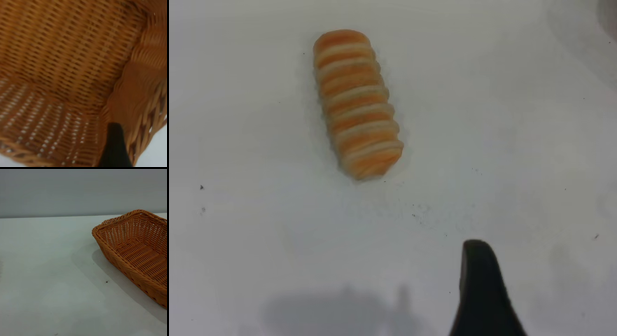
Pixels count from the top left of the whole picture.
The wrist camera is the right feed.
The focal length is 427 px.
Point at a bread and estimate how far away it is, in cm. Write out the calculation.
Pixel: (356, 104)
Endpoints: (337, 30), (375, 177)
Span in pixels = √((375 - 337)² + (177 - 30)²) = 152 px
Real span ≈ 12.4 cm
Depth = focal length × real span / span in pixels = 427 × 12.4 / 152 = 34.8 cm
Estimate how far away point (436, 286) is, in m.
0.344
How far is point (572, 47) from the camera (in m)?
0.449
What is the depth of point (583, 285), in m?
0.361
